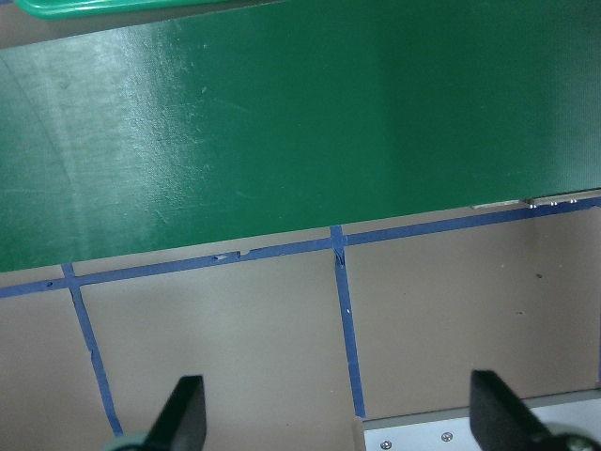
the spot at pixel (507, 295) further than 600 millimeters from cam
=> No
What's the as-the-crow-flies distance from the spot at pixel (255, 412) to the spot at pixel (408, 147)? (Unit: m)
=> 0.303 meters
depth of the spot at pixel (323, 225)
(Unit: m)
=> 0.310 meters
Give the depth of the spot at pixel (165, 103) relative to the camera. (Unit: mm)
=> 292 millimeters
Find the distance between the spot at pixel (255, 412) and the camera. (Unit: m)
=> 0.437 meters
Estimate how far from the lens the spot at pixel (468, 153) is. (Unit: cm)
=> 29.8 centimeters
